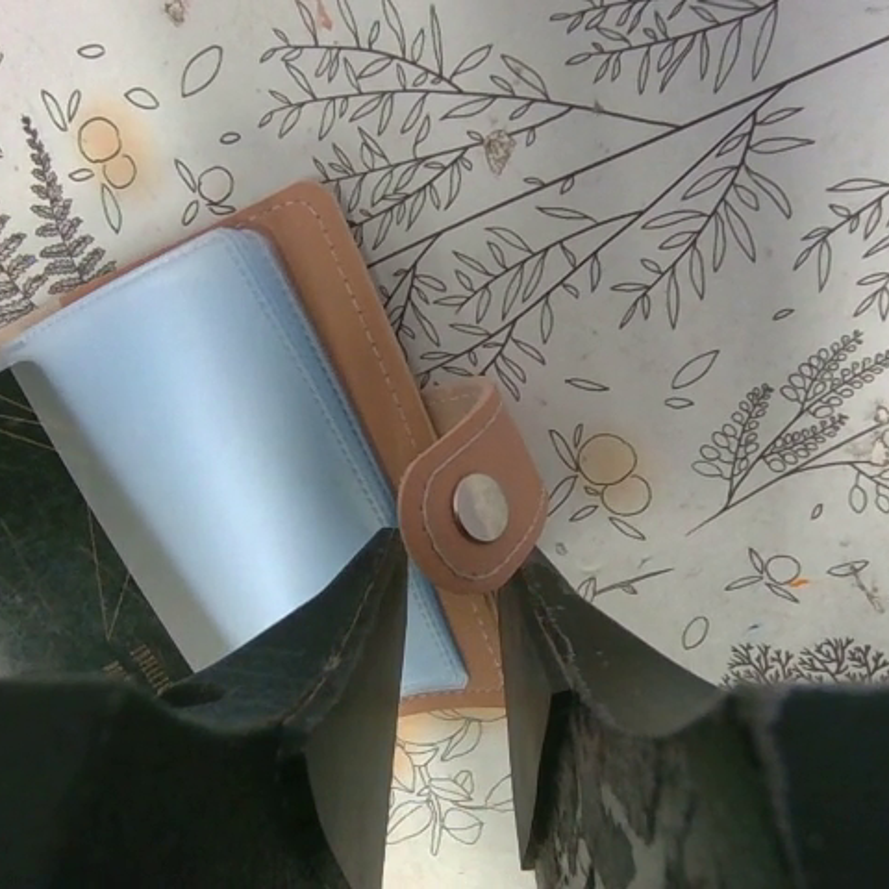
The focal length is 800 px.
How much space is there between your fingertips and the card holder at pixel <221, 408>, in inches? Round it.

~2 inches

